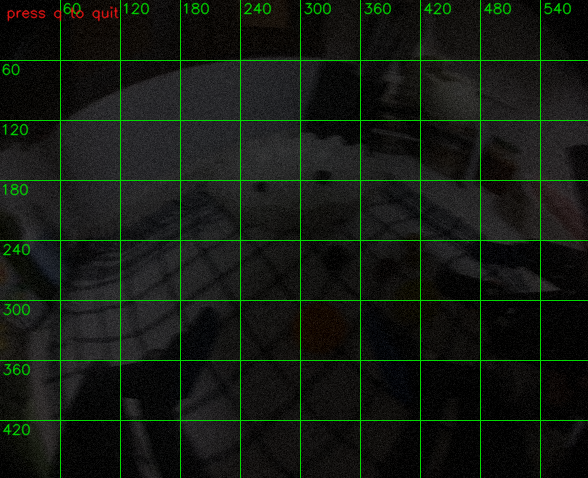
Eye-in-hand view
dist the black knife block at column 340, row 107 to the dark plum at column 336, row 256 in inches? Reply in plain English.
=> approx 12.2 inches
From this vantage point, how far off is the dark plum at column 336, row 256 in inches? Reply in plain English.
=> It's 9.9 inches away.
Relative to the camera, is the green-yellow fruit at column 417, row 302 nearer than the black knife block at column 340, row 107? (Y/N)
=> Y.
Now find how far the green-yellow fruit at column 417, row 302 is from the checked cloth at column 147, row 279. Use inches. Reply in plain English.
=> approx 12.6 inches
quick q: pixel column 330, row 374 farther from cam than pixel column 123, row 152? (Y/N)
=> N.
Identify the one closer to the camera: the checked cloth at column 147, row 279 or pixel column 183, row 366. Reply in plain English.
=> Pixel column 183, row 366 is closest.
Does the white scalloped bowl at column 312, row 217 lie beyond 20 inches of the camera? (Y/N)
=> N.
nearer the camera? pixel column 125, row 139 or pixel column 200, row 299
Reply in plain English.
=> Pixel column 200, row 299, it seems.
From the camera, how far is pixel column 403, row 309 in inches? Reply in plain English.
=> Its depth is about 7.3 inches.
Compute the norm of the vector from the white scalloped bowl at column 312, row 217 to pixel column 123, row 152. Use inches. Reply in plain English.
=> Around 13.6 inches, point to point.
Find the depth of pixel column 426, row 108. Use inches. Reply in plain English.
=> Maybe 14.3 inches.
